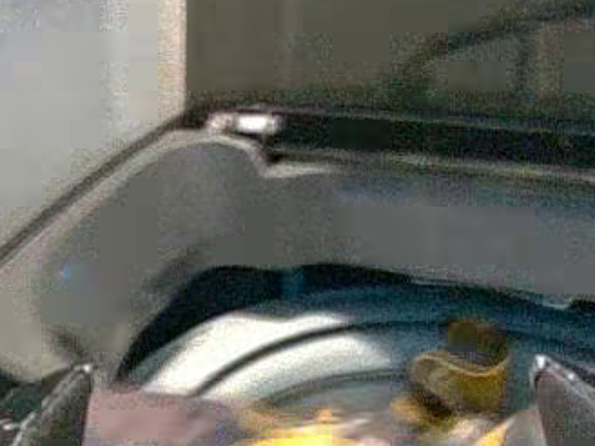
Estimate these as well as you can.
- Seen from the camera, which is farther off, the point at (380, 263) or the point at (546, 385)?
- the point at (380, 263)
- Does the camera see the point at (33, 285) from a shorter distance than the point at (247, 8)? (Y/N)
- Y
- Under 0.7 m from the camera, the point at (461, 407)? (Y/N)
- Y
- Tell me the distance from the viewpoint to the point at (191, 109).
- 0.480 m
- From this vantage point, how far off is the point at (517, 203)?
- 0.438 m
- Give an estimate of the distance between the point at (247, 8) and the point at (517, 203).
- 0.201 m
